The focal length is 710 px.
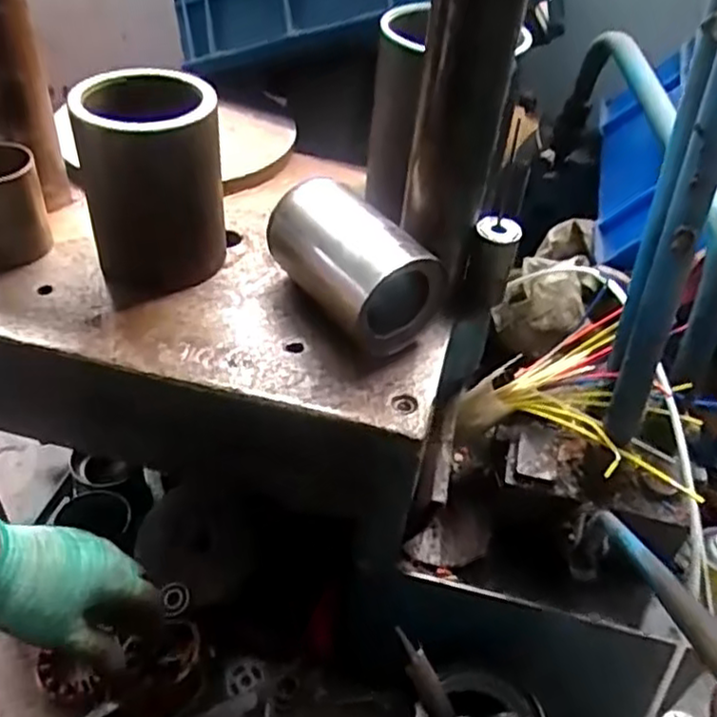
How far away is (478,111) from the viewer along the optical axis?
1.753 ft

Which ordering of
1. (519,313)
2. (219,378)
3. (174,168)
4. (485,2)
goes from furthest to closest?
(519,313) → (174,168) → (219,378) → (485,2)

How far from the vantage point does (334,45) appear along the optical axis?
0.82m

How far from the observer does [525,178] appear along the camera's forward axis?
35.61 inches

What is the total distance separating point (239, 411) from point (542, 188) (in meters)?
0.56

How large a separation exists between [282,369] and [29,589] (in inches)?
9.28

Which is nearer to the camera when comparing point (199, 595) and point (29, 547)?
point (29, 547)

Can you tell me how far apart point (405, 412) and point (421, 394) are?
20 mm

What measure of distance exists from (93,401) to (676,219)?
1.595ft

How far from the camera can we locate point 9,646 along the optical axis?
817 millimetres

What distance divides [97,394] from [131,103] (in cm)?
25.1

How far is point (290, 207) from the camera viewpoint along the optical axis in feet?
1.98

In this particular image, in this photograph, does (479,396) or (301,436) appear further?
(479,396)

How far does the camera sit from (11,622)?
492 millimetres

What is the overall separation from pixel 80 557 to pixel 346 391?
229 mm

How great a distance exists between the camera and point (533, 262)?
795mm

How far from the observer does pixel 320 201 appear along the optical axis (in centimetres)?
60.8

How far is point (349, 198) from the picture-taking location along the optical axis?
617mm

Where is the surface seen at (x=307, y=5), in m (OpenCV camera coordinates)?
(-0.057, -0.398, 0.805)

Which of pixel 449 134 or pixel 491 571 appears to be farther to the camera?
pixel 491 571

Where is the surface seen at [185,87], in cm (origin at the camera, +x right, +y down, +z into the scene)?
(-14.2, -22.2, 58.6)

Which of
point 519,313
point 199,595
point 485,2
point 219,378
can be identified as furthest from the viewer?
point 199,595

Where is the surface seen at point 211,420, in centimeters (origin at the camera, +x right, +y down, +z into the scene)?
(-12.4, 5.2, 60.2)
